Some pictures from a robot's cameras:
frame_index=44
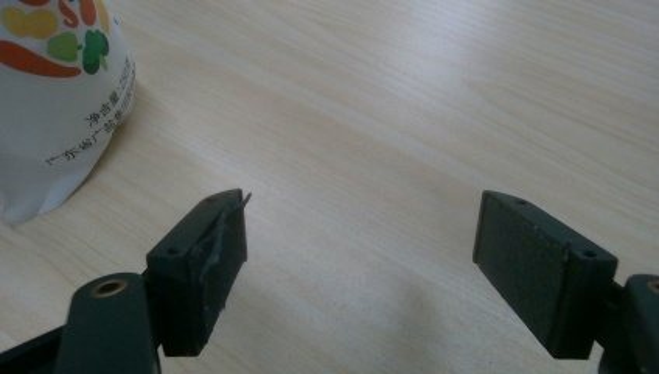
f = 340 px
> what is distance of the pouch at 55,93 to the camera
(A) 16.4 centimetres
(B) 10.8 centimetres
(B)
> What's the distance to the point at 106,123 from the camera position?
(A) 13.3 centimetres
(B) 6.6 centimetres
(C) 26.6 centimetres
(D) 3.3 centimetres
(A)
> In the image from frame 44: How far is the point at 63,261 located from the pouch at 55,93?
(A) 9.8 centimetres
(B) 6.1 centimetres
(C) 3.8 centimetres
(B)
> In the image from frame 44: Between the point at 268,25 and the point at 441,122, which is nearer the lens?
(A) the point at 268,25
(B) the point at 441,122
(B)
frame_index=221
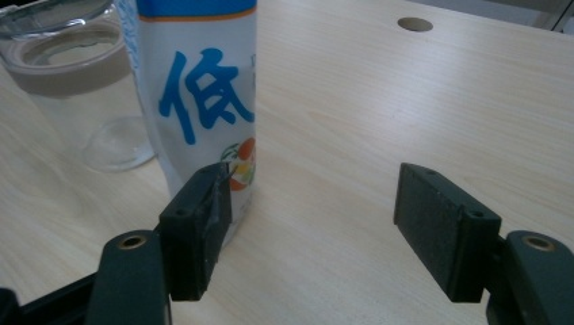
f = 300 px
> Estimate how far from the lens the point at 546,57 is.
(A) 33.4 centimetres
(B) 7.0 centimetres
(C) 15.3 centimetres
(A)
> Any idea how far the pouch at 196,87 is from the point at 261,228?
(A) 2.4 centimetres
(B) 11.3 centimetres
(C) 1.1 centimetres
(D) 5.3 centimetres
(B)
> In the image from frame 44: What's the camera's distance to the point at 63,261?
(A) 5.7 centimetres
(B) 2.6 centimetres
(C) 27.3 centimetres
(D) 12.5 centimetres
(D)
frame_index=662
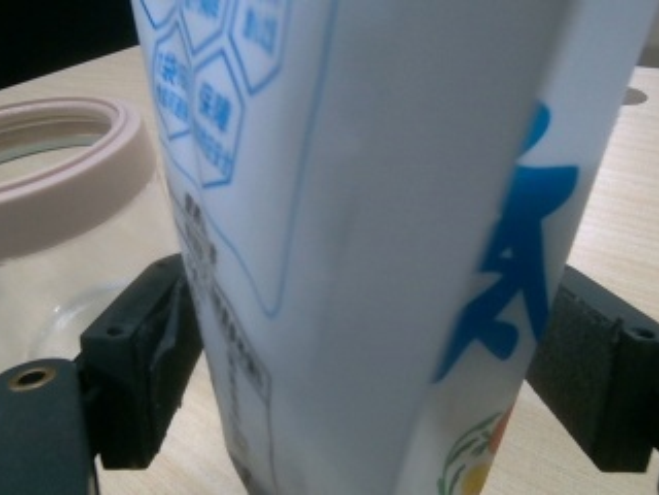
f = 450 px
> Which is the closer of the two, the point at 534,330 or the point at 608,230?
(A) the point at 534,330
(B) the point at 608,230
(A)
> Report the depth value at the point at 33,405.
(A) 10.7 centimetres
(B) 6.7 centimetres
(B)
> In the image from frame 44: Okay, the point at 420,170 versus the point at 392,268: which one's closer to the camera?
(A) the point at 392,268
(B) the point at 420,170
(A)
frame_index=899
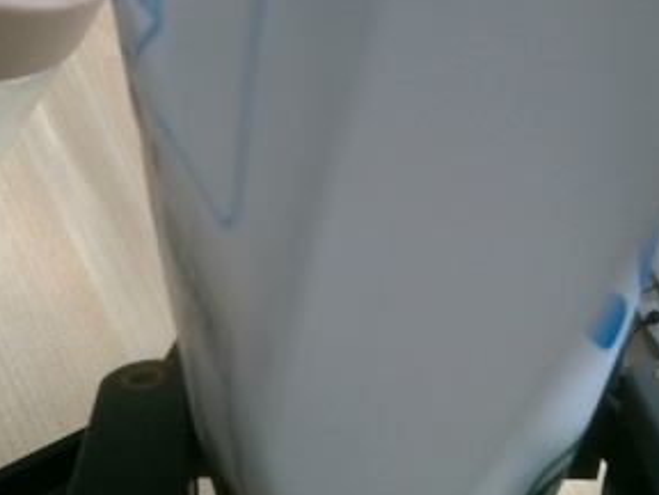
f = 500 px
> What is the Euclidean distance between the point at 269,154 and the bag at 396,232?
1.5 centimetres
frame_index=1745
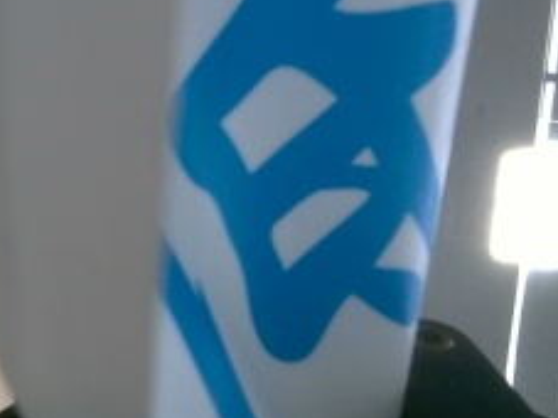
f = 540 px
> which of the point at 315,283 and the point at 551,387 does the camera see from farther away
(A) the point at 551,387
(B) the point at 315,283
(A)
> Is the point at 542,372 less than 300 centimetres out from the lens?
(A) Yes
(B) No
(A)
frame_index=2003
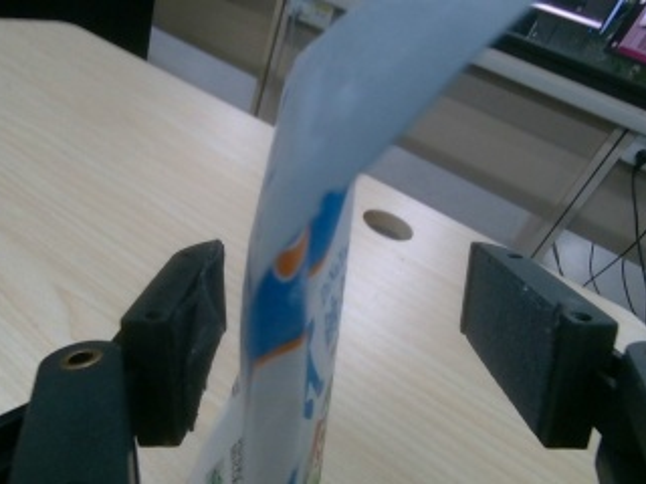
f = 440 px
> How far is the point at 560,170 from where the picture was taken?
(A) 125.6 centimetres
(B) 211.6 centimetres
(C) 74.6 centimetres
(A)
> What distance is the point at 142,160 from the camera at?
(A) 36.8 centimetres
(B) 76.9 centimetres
(A)
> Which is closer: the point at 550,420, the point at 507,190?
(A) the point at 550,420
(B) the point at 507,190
(A)
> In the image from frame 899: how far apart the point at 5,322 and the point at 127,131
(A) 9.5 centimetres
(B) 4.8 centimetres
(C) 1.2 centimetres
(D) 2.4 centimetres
(A)
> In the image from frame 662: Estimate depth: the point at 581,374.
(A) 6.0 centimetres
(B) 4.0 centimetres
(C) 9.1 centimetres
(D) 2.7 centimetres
(C)
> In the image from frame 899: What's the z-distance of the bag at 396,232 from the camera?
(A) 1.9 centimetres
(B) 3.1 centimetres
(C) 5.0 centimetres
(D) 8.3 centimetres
(C)
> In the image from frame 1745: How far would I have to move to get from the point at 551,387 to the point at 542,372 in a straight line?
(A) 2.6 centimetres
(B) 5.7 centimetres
(B)
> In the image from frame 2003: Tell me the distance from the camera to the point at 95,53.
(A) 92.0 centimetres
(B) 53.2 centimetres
(B)
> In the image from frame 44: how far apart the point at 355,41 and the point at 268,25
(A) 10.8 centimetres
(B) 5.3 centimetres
(B)
